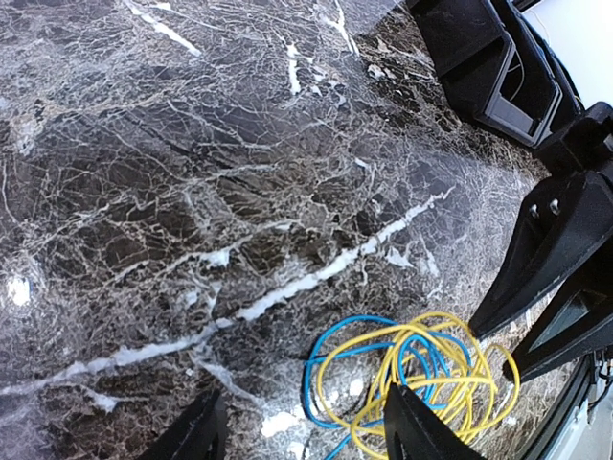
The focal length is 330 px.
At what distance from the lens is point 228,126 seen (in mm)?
142

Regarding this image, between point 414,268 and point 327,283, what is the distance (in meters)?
0.060

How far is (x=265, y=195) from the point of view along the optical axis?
0.468 feet

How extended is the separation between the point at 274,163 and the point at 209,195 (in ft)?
0.116

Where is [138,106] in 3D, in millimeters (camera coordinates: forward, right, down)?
(123, -69, -53)

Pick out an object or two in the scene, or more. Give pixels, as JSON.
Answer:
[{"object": "cables", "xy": [421, 379]}]

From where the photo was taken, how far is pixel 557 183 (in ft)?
0.374

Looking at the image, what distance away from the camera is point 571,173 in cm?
12.2

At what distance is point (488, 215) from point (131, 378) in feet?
0.848

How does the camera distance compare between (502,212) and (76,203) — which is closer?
(76,203)

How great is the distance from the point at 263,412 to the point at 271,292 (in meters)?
0.050

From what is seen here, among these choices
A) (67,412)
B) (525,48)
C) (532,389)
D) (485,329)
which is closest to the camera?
(67,412)

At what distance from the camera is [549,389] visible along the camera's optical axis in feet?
0.803

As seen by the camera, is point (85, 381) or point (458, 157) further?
point (458, 157)

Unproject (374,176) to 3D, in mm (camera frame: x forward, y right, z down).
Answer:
(178, 43, -30)

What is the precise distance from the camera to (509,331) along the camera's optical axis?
0.217 meters

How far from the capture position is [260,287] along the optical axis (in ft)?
0.431

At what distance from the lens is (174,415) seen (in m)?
0.103
